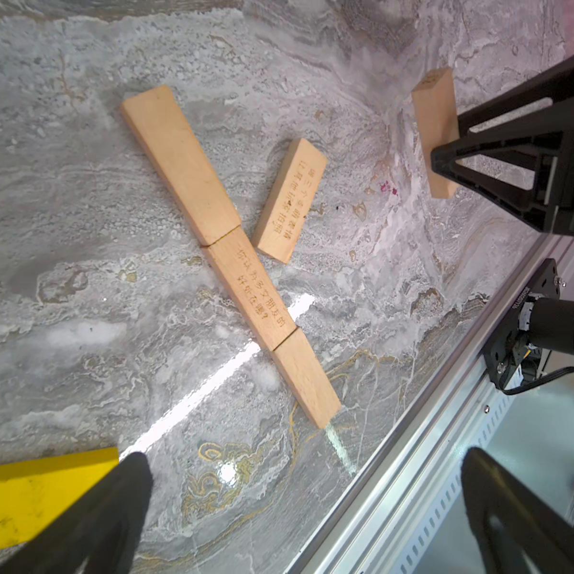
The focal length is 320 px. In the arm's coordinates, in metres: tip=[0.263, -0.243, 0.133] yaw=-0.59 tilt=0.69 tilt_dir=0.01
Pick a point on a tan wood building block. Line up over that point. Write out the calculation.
Tan wood building block: at (152, 114)
Going straight down, the gripper lands at: (193, 354)
Gap right in the picture ≈ -0.020 m
Gap up in the picture ≈ 0.121 m
Picture right, in the arm's axes = (cos(yaw), sin(yaw)) = (cos(-0.59), sin(-0.59)) = (0.831, -0.556)
Picture up, in the arm's axes = (-sin(yaw), cos(yaw)) = (0.556, 0.831)
Move = gap right × picture right + gap up × picture up = -0.020 × (0.831, -0.556) + 0.121 × (0.556, 0.831) = (0.051, 0.112) m
Target = tip + move = (0.263, -0.243) + (0.051, 0.112) = (0.314, -0.131) m
Length of the move = √(0.051² + 0.112²) = 0.123 m
Lined up to begin with (within 0.02 m)? 0.123 ≥ 0.02, so no
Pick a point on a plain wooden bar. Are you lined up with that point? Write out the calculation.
Plain wooden bar: at (433, 94)
Going straight down, the gripper lands at: (193, 354)
Gap right in the picture ≈ 0.125 m
Gap up in the picture ≈ 0.145 m
Picture right, in the arm's axes = (cos(yaw), sin(yaw)) = (cos(-0.59), sin(-0.59)) = (0.831, -0.556)
Picture up, in the arm's axes = (-sin(yaw), cos(yaw)) = (0.556, 0.831)
Move = gap right × picture right + gap up × picture up = 0.125 × (0.831, -0.556) + 0.145 × (0.556, 0.831) = (0.184, 0.051) m
Target = tip + move = (0.263, -0.243) + (0.184, 0.051) = (0.447, -0.192) m
Length of the move = √(0.184² + 0.051²) = 0.191 m
Lined up (within 0.02 m)? 0.191 ≥ 0.02, so no
